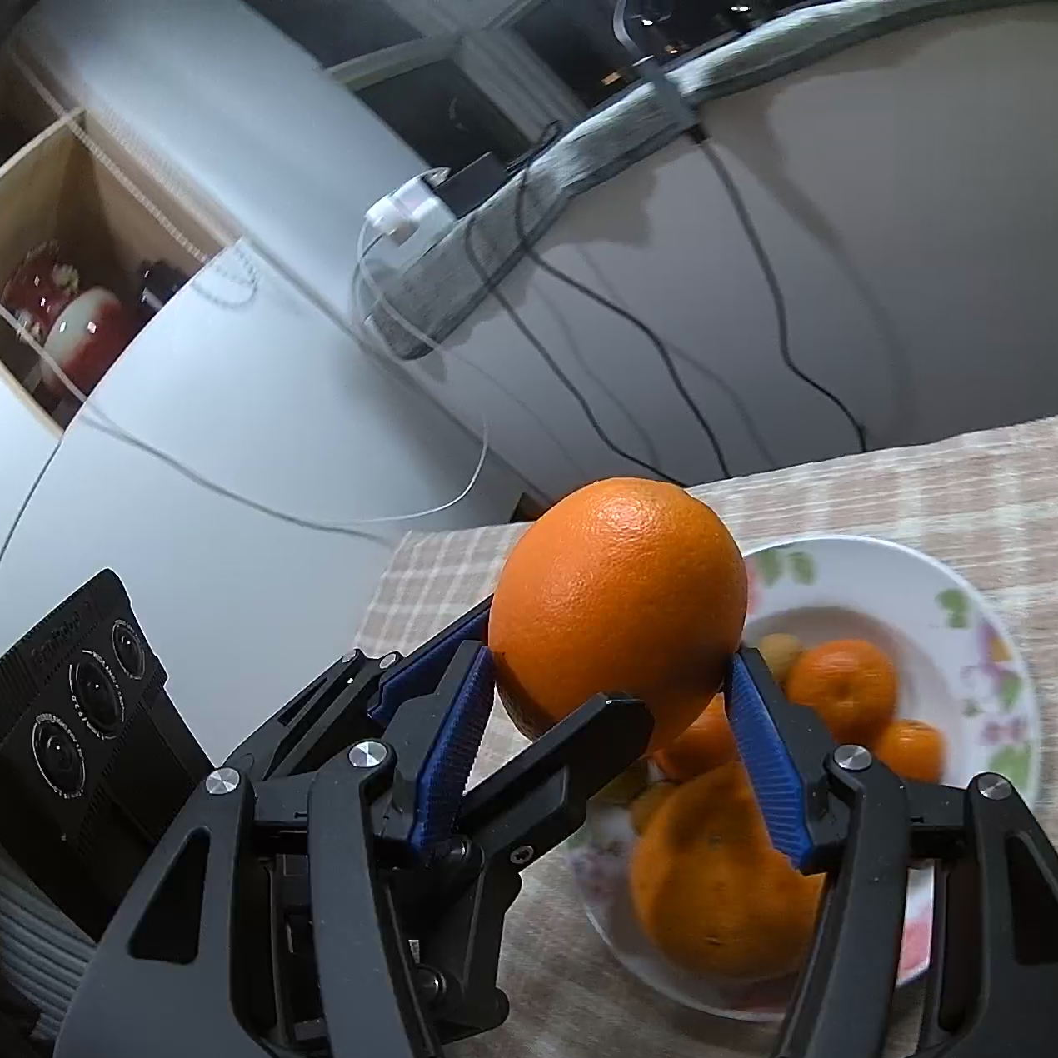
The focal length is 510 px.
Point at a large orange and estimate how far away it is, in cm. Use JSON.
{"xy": [625, 588], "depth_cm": 10.6}
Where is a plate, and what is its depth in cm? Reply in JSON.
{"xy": [815, 588], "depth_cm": 18.9}
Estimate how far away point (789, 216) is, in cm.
29.7
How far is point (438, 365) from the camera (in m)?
0.551
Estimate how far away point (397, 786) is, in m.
0.070
